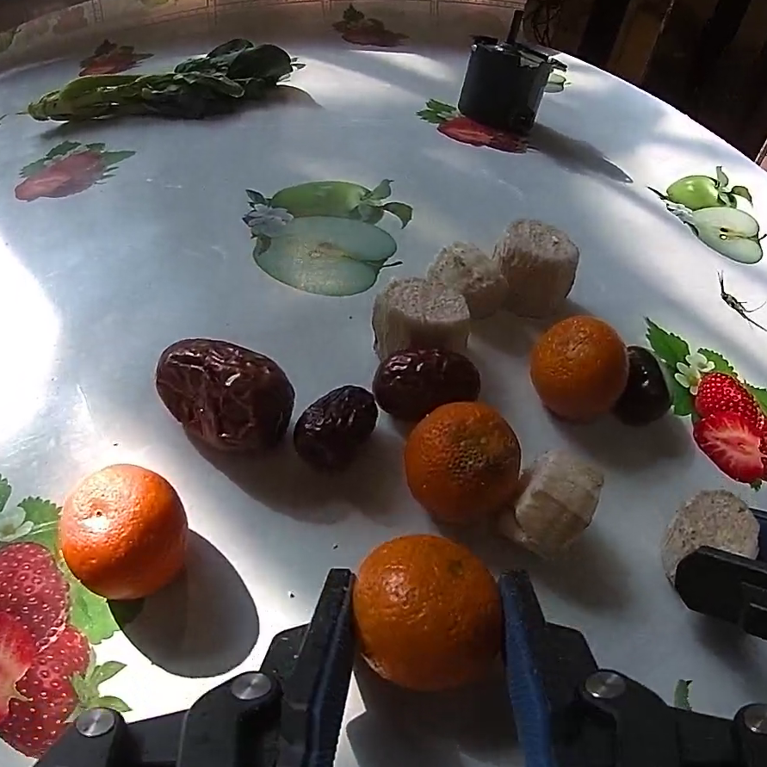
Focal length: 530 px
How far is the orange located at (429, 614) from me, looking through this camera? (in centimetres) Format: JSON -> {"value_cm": 10.0}
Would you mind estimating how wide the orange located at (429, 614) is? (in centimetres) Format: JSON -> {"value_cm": 3.0}
